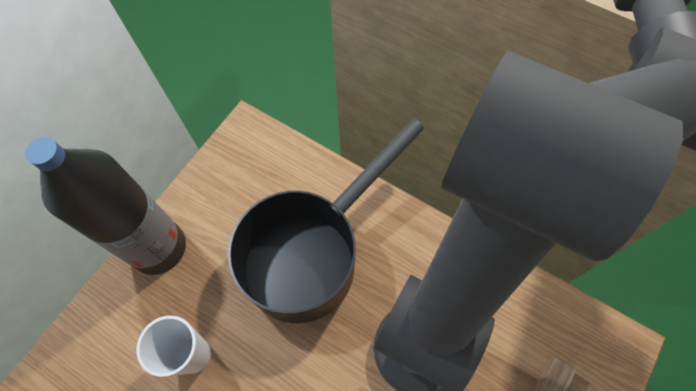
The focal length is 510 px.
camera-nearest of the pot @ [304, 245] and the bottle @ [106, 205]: The bottle.
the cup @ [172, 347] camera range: 693 mm.
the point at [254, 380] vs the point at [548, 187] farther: The point at [254, 380].
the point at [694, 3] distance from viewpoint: 2080 mm.
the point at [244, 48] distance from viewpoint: 2030 mm.
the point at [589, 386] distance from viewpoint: 687 mm.
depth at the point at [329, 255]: 763 mm.
